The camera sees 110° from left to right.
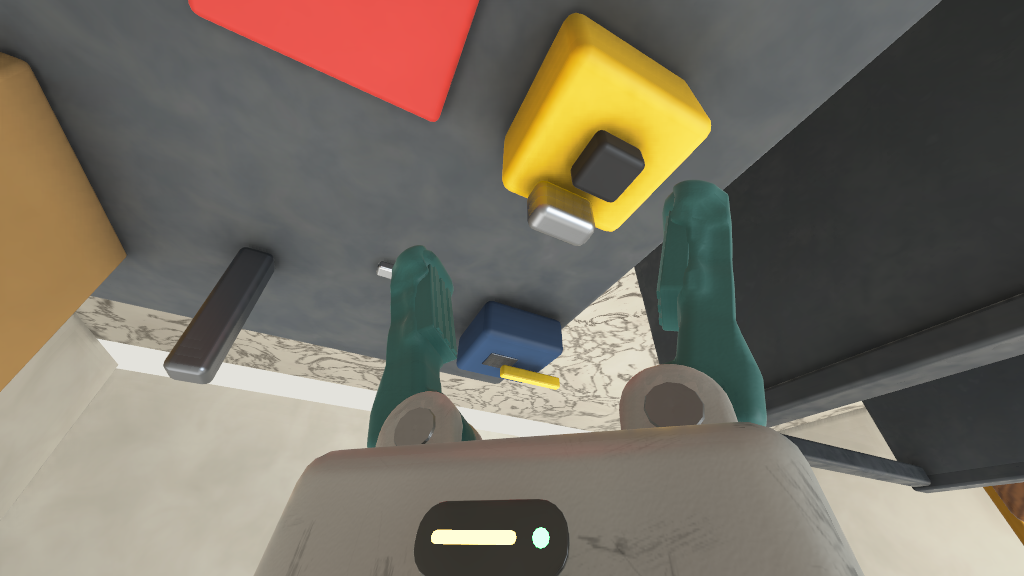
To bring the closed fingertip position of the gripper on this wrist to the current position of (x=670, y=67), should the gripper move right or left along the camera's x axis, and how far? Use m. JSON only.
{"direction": "right", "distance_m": 0.086}

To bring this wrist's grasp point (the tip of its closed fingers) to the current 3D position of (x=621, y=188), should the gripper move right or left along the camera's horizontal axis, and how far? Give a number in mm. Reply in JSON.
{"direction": "right", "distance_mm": 49}

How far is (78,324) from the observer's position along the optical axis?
2016 mm

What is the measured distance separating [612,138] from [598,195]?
0.03 metres

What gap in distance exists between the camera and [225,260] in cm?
37.1

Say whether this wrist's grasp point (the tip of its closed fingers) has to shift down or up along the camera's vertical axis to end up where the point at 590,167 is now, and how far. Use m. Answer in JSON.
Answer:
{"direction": "up", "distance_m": 0.048}

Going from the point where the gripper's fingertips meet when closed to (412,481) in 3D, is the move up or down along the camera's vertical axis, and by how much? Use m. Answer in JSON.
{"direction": "down", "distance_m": 0.043}

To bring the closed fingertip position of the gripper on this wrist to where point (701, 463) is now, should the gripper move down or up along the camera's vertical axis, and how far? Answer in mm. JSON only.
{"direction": "down", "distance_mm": 35}

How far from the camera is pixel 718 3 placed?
197mm

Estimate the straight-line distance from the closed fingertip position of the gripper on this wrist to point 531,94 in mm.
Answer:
138

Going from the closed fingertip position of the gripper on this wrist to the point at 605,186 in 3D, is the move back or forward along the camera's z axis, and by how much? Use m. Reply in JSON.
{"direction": "forward", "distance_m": 0.077}

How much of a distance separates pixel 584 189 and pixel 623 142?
0.101 ft

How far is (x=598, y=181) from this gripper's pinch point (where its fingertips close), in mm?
93

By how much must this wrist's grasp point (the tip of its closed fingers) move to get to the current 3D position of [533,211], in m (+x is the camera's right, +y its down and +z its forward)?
(0.001, -0.028, 0.083)

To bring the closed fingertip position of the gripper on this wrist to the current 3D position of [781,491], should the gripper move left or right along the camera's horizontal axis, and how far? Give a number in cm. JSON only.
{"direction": "right", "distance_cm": 1.6}

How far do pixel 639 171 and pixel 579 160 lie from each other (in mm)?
32

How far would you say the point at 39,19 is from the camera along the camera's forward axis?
209mm

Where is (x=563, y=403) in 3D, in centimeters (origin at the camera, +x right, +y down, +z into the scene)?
(40.9, 91.8, 287.0)

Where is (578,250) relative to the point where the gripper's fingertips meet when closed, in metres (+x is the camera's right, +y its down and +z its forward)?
(0.053, -0.021, 0.227)

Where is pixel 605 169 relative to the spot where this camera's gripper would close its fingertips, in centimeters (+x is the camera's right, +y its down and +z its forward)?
(3.8, -4.7, 6.9)
